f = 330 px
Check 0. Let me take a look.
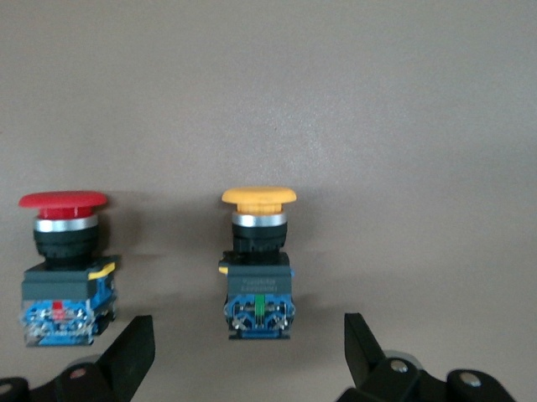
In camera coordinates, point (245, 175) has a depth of 19.1 cm.
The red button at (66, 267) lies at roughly 16.9 cm from the camera.
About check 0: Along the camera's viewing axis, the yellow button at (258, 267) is 17.0 cm out.
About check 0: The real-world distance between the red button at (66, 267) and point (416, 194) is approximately 20.2 cm.
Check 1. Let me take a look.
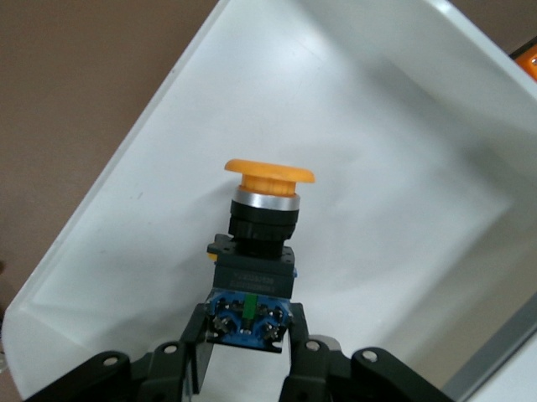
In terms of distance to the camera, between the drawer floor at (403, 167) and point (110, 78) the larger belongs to point (110, 78).
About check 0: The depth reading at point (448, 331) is 20.3 cm.
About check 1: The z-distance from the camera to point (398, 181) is 19.0 cm.
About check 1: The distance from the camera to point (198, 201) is 19.0 cm.
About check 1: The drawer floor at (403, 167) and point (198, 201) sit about 12.1 cm from each other.
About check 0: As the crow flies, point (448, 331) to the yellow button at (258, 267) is 13.2 cm.
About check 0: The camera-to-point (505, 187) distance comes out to 19.9 cm.
